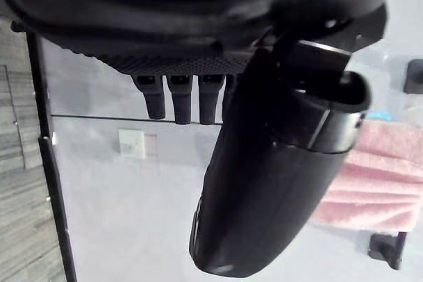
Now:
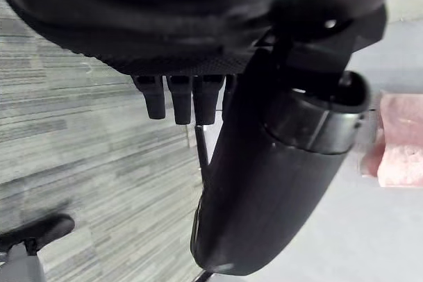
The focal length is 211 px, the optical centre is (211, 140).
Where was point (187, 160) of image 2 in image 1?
[24, 187]
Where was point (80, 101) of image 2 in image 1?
out of view
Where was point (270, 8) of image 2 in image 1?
on the gripper
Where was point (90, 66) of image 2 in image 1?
out of view
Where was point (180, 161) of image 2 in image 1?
[7, 190]
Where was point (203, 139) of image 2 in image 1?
[52, 156]
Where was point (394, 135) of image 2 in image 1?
hidden
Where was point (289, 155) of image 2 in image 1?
on the gripper
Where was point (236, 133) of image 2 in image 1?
on the gripper
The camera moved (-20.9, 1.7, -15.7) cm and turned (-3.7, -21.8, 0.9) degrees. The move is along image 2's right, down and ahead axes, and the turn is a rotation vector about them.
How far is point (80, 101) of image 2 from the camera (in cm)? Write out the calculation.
Same point in image 1: out of view, so can't triangulate
Depth by eye ~ 68.1 cm
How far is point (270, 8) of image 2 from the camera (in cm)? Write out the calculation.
Same point in image 1: it moves with the camera, so can't triangulate
Depth by eye ~ 4.6 cm
